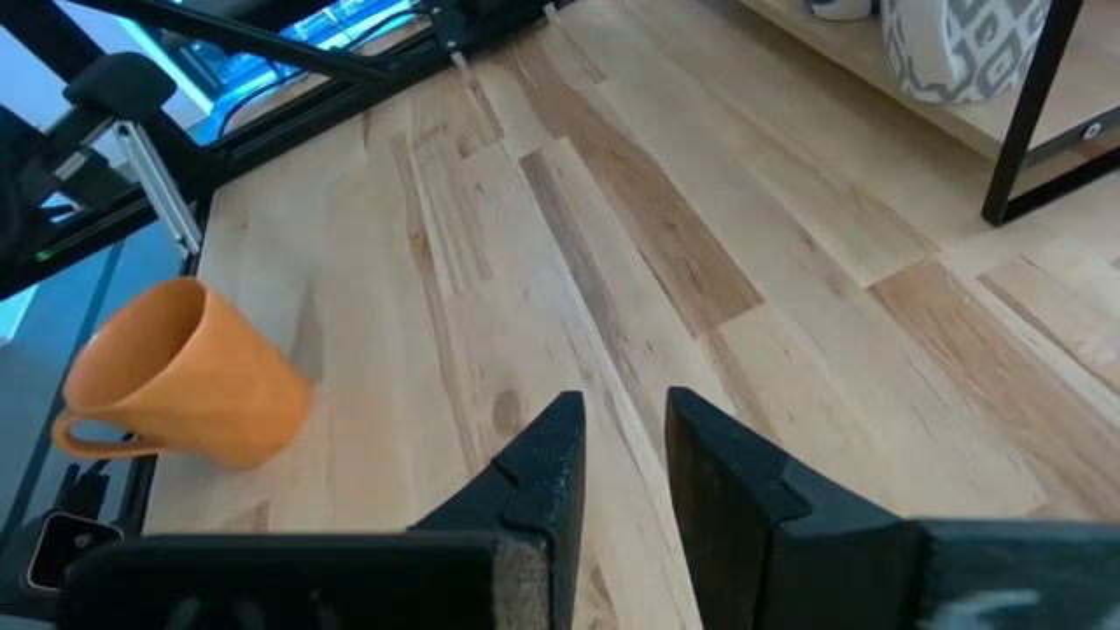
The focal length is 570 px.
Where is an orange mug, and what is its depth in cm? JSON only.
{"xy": [175, 378], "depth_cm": 28.6}
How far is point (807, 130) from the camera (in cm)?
37.1
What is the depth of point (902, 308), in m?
0.28
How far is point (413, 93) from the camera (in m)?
0.60
